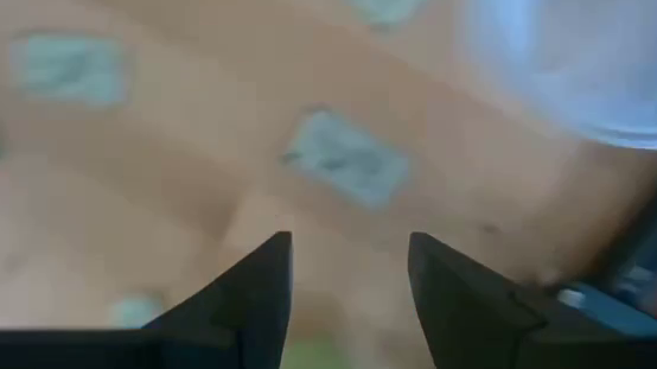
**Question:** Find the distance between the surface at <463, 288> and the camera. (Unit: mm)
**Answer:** Roughly 78 millimetres from the viewpoint.

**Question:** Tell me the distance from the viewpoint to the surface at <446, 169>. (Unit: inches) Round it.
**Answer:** It's about 8 inches away.

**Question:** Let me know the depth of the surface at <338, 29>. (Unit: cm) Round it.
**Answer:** Roughly 19 centimetres.

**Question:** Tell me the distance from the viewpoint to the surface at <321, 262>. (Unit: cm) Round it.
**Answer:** Looks like 23 centimetres.

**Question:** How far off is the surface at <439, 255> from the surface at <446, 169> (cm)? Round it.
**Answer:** About 13 centimetres.

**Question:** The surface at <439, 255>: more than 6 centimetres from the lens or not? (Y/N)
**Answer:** Y.

